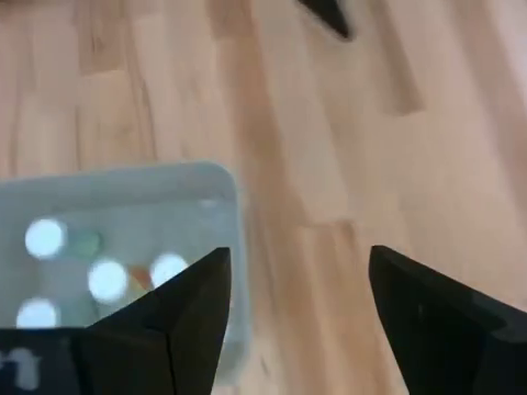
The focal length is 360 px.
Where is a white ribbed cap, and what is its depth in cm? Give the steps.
Pixel: (109, 281)
Edges: (108, 259), (108, 303)
Span in the image = 303 - 259 = 44 px
Real span ≈ 2.9 cm
Distance from the camera = focal length × real span / span in the image = 360 × 2.9 / 44 = 23.7 cm
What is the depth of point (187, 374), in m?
0.069
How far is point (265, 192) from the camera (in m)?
0.296
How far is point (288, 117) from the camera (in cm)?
30.7
